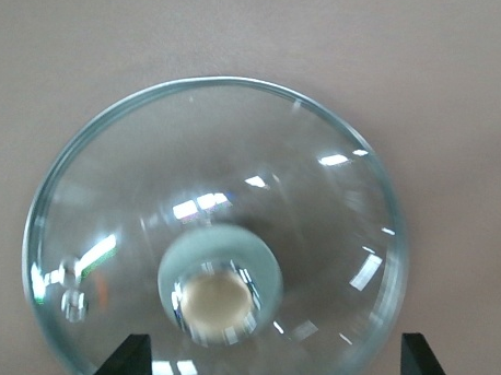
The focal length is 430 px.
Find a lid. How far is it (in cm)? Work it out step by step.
Pixel: (312, 189)
Opposite edges: (64, 149), (369, 359)
Size in pixels = sqrt((369 - 64)**2 + (359 - 149)**2) = 370 px
Physical size ~ 24.2 cm
Depth = focal length * physical size / size in pixels = 430 * 24.2 / 370 = 28.1 cm
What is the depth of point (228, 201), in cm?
27.0
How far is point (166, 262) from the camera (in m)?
0.253
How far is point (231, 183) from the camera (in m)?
0.268
